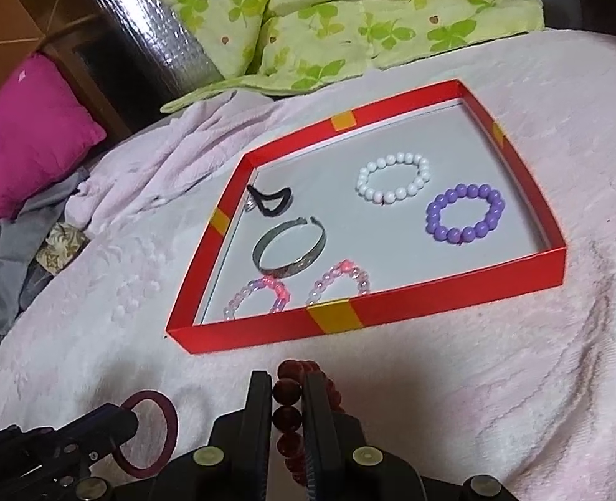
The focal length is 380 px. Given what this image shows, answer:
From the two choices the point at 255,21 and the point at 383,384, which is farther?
the point at 255,21

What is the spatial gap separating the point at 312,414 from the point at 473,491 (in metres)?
0.046

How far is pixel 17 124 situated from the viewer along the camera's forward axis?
0.694 metres

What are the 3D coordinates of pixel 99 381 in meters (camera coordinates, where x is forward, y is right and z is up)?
(0.305, -0.195, -0.120)

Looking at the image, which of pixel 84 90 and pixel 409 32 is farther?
pixel 84 90

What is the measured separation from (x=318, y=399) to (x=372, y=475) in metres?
0.033

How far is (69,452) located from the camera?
0.456 feet

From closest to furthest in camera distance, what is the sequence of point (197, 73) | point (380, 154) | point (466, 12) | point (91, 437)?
point (91, 437) < point (380, 154) < point (466, 12) < point (197, 73)

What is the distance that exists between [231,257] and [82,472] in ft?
0.764

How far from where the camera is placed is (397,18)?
0.642m

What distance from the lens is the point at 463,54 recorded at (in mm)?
503

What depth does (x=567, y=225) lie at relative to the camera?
0.699 ft

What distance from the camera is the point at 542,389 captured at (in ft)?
0.493

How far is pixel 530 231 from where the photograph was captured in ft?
0.710

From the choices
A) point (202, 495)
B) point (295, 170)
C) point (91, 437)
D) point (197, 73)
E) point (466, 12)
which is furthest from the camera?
point (197, 73)

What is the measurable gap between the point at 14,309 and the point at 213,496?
77.4cm

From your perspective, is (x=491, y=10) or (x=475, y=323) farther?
(x=491, y=10)

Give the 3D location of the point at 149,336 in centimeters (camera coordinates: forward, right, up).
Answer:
(32.4, -14.5, -7.7)

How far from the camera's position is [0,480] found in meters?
0.121

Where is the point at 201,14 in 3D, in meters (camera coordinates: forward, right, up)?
(0.787, -0.248, 0.589)

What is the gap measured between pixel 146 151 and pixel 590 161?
663 millimetres

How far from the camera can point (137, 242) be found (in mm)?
493

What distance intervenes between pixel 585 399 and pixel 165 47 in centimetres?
116.0
